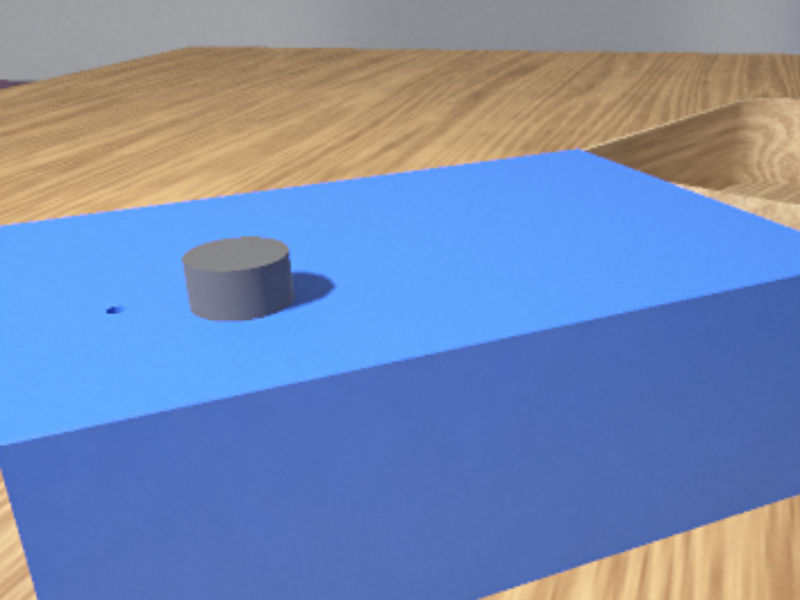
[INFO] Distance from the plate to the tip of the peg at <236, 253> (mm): 12
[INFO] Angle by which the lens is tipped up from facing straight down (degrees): 68
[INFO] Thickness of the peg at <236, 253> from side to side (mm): 24
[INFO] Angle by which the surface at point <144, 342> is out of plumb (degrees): 90
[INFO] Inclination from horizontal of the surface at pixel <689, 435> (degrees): 90
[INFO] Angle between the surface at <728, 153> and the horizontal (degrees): 90
